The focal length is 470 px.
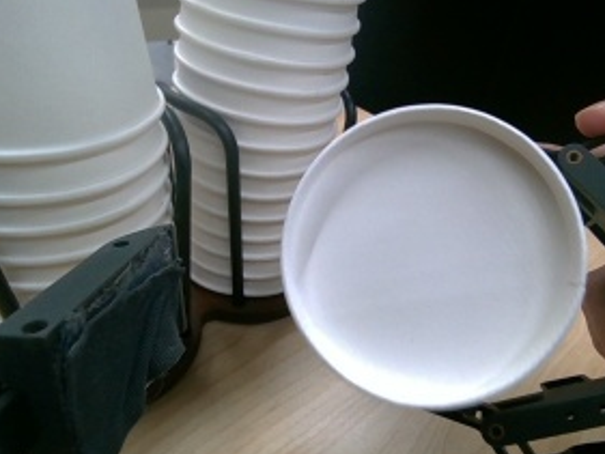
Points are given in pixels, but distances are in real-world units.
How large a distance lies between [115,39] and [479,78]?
1151 mm

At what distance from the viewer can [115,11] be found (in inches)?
6.18

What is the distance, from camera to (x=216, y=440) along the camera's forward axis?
0.748ft

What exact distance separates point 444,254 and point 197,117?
15.7cm

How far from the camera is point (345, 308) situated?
100 mm

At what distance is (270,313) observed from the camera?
286 millimetres

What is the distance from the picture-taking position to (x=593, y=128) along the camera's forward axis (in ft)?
0.48

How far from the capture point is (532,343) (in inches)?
3.47

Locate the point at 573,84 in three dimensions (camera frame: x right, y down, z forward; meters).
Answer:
(0.587, -0.308, 0.957)

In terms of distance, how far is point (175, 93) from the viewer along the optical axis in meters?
0.23

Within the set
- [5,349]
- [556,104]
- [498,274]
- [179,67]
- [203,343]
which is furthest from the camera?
[556,104]

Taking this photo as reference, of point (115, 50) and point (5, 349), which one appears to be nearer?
point (5, 349)

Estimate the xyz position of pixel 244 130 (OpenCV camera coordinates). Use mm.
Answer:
(-26, -45, 224)

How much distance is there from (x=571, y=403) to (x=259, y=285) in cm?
18.6

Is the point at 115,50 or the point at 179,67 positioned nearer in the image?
the point at 115,50

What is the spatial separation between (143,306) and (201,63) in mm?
161

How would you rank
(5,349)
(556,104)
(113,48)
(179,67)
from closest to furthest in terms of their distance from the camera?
(5,349) → (113,48) → (179,67) → (556,104)

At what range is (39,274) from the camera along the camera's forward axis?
17.8cm

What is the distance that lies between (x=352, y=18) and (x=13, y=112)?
141 mm

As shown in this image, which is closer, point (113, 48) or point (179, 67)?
point (113, 48)

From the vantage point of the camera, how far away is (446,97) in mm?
1234

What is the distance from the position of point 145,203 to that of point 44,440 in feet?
0.43

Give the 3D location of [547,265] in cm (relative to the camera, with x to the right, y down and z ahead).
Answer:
(5.0, 0.8, 9.1)
